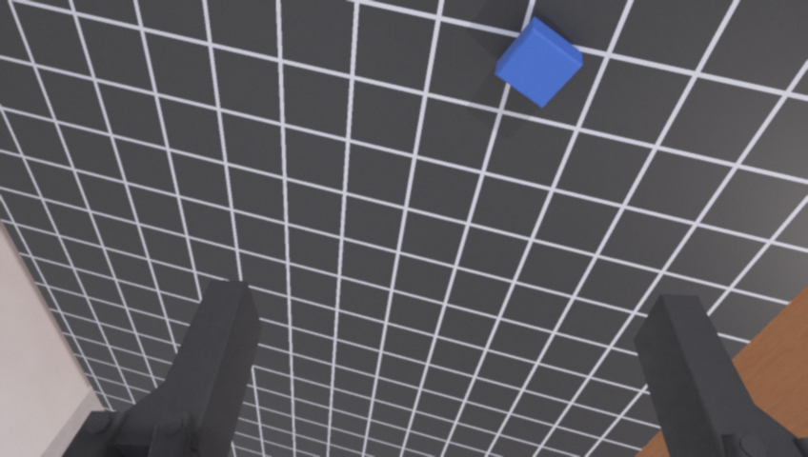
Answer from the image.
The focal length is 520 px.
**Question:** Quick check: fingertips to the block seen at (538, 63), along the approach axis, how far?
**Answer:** Roughly 140 millimetres.

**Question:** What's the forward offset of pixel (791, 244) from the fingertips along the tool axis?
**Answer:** Around 121 millimetres to go.

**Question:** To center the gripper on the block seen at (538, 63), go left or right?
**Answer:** Right for the block seen at (538, 63).

